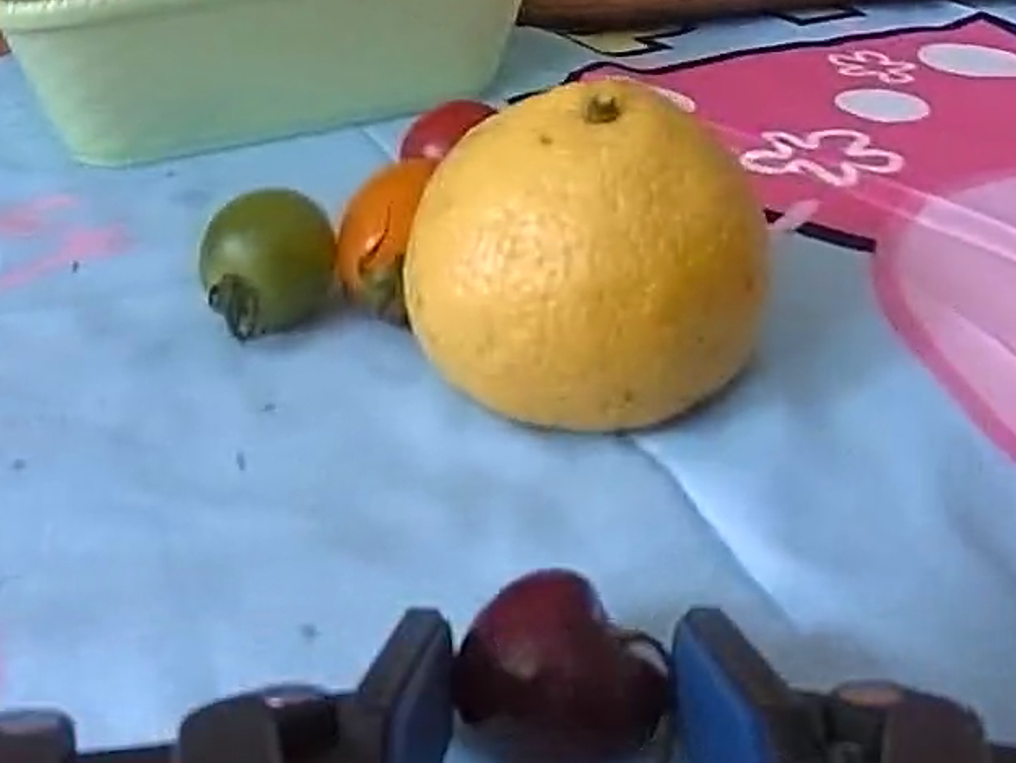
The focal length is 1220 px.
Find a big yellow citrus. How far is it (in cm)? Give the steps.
Pixel: (589, 259)
Opposite edges: (405, 256), (768, 256)
Size in the image = 768 - 405 = 363 px
True size ≈ 6.4 cm
Depth = focal length * true size / size in the image = 1220 * 6.4 / 363 = 21.5 cm
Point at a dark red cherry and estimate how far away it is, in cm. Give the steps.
Pixel: (556, 674)
Opposite edges: (481, 609), (630, 757)
Size in the image = sqrt((630 - 481)^2 + (757 - 609)^2) = 210 px
True size ≈ 2.7 cm
Depth = focal length * true size / size in the image = 1220 * 2.7 / 210 = 15.7 cm
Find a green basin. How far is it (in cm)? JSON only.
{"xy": [269, 23], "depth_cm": 31.5}
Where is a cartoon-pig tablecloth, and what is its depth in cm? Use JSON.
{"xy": [98, 446], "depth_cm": 21.8}
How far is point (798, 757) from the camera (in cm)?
10.7
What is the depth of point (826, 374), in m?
0.239
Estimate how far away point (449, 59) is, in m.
0.353
